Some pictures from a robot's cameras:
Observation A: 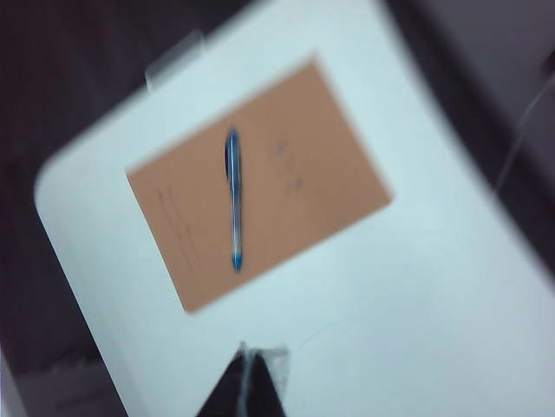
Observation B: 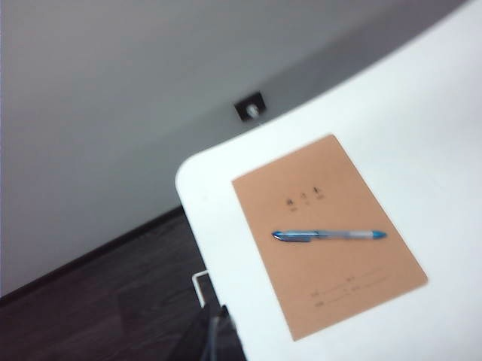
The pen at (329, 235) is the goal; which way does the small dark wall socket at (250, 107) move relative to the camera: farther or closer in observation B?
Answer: closer
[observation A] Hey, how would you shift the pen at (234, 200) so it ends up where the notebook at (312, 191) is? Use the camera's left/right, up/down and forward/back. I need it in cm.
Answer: 8.4 right, 1.0 up, 0.8 back
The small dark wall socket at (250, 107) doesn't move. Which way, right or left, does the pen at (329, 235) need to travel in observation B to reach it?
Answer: left
